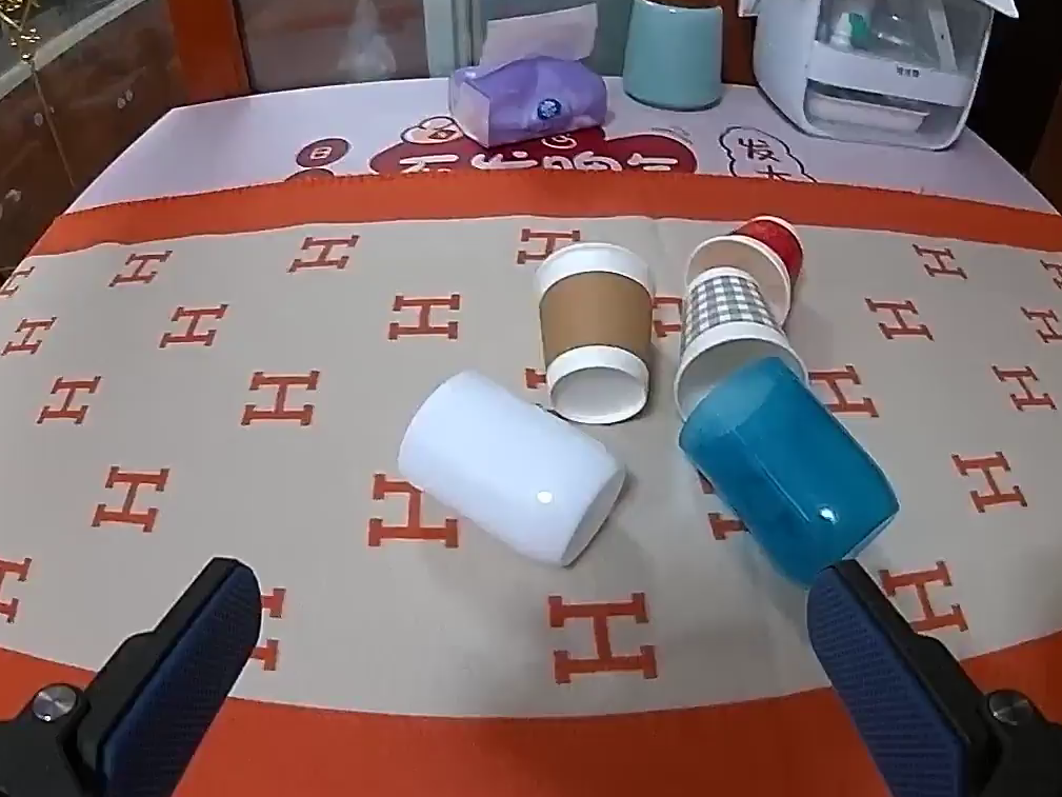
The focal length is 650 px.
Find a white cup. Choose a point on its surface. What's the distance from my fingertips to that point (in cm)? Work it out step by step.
Where the fingertips would meet: pixel (525, 551), depth ≈ 13.1 cm
White cup: pixel (492, 455), depth ≈ 28.7 cm
Ahead = object depth − fingertip depth = 28.7 − 13.1 = 15.6 cm
Right of the fingertips ≈ -1.5 cm
Down from the fingertips ≈ -0.3 cm
Distance = √(ahead² + right² + down²) = √(15.6² + (-1.5)² + (-0.3)²) = 15.7 cm
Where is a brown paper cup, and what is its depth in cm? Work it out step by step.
Pixel: (592, 289)
Opposite edges: (592, 242), (602, 422)
Size in the image = √((602 − 592)² + (422 − 242)²) = 180 px
Physical size ≈ 10.2 cm
Depth = focal length × physical size ÷ size in the image = 650 × 10.2 ÷ 180 = 36.8 cm
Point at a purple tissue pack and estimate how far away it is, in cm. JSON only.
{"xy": [527, 98], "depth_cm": 58.1}
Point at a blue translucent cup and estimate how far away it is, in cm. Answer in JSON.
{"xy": [796, 478], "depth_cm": 27.9}
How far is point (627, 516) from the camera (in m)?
0.324
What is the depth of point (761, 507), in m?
0.286
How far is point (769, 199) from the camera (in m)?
0.538
